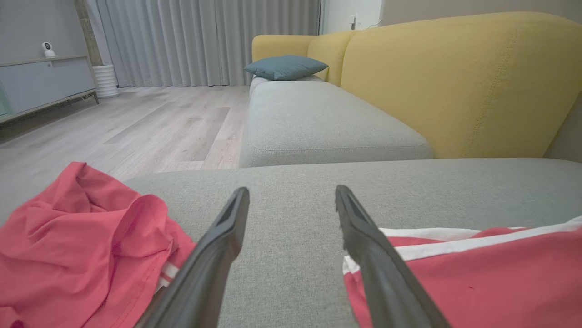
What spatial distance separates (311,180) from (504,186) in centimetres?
31.0

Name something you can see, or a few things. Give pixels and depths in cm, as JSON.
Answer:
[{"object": "blue pillow", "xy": [284, 66], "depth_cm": 156.4}, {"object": "yellow backrest", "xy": [454, 82], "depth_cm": 60.6}]

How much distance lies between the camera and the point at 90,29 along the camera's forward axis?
237.1 cm

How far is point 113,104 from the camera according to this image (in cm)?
233.4

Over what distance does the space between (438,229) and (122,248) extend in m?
0.322

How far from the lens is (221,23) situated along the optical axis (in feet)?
10.017

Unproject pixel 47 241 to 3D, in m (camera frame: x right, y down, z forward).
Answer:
(-0.224, 0.062, 0.191)

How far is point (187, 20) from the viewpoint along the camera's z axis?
297.0 cm

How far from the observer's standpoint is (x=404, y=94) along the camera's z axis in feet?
2.693

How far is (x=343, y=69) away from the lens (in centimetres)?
146.3

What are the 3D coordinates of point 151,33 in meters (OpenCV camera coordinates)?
(-1.948, -1.959, 2.992)

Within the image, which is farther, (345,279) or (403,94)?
(403,94)

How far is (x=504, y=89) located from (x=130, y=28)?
4.052 meters

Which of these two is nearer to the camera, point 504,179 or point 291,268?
point 291,268

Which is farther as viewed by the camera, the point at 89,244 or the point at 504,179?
the point at 504,179

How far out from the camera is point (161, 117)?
193.5 cm

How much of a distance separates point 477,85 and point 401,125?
223mm

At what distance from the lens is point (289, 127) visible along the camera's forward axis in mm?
653
